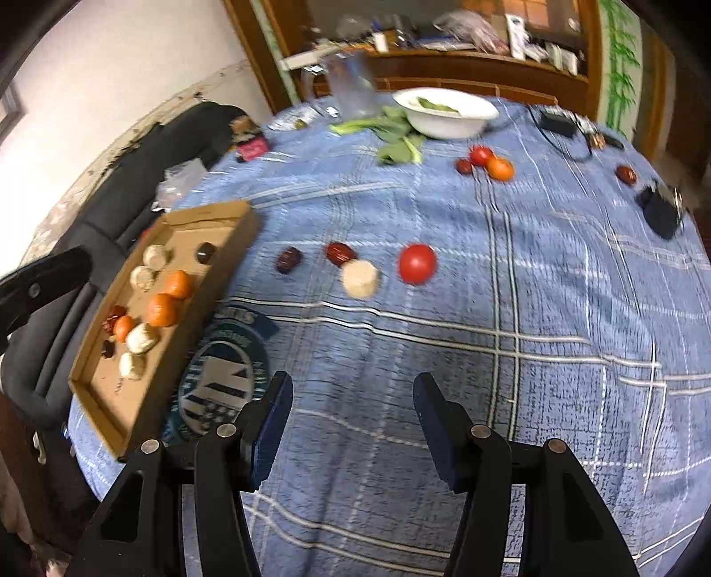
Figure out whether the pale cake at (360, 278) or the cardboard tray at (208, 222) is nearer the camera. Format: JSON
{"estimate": "pale cake"}

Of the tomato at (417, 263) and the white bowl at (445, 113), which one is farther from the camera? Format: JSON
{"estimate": "white bowl"}

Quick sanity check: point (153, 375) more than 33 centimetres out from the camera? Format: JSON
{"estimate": false}

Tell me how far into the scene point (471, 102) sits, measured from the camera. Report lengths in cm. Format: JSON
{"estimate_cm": 30.5}

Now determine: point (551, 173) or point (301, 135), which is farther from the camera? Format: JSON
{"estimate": "point (301, 135)"}

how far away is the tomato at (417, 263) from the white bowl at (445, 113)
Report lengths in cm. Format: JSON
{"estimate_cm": 22.7}

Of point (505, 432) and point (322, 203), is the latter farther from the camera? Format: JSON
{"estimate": true}

